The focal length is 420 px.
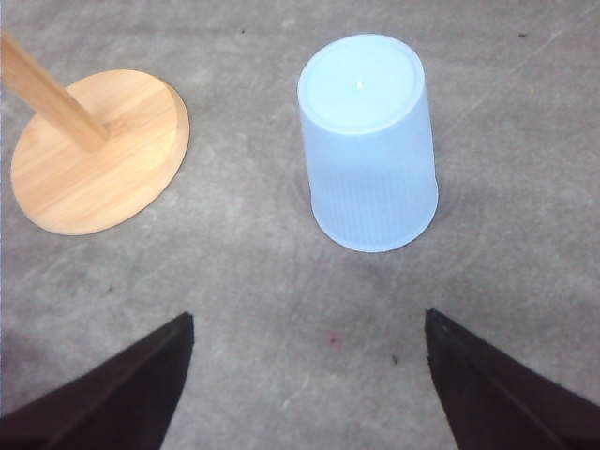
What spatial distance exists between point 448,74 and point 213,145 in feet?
0.602

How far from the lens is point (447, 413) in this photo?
0.109 m

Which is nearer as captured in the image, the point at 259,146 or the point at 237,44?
the point at 259,146

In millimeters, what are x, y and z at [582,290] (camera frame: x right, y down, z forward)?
(152, 37, 236)

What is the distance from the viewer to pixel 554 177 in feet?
0.871

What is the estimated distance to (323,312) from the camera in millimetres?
258

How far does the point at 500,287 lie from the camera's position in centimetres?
24.5

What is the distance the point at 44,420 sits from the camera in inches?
2.83

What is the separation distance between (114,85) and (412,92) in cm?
27.5

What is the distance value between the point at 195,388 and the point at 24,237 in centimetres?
18.5

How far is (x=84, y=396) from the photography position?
0.261 feet

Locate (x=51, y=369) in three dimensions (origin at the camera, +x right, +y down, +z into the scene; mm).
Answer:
(-166, 95, 276)

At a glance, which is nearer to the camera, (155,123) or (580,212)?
(580,212)

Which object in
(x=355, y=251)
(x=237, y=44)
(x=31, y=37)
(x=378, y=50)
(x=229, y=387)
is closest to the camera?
(x=378, y=50)

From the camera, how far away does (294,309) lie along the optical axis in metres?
0.262

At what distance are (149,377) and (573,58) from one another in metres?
0.336

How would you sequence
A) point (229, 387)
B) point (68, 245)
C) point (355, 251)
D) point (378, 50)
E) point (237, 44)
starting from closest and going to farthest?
point (378, 50) → point (229, 387) → point (355, 251) → point (68, 245) → point (237, 44)

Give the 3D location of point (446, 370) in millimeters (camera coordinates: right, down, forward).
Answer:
(35, 37, 108)

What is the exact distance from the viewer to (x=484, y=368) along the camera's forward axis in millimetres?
91

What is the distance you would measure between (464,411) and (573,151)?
23.3 centimetres

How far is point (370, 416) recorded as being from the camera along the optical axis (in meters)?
0.230

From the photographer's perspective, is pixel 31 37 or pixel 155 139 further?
pixel 31 37

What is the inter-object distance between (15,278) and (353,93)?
281 mm
